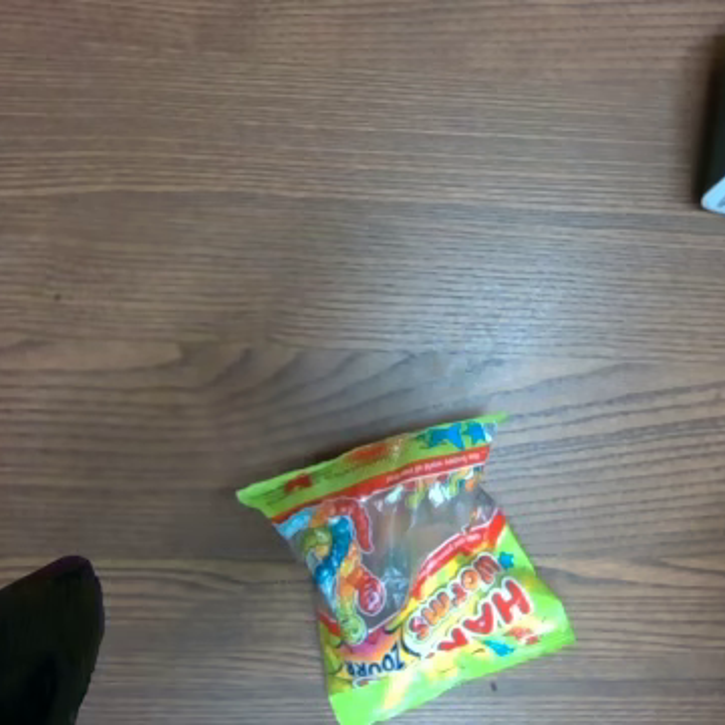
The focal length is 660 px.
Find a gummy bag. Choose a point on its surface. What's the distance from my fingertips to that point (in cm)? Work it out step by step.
Where the fingertips would meet: at (430, 596), depth: about 9.5 cm
Gummy bag: at (440, 611), depth: about 34.5 cm
Ahead = object depth - fingertip depth = 34.5 - 9.5 = 25.0 cm
Right of the fingertips: about 0.3 cm
Down from the fingertips: about 9.6 cm
Total distance = sqrt(ahead^2 + right^2 + down^2) = sqrt(25.0^2 + 0.3^2 + 9.6^2) = 26.8 cm
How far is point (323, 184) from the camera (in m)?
0.387
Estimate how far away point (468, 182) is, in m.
0.396
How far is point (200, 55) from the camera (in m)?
0.382
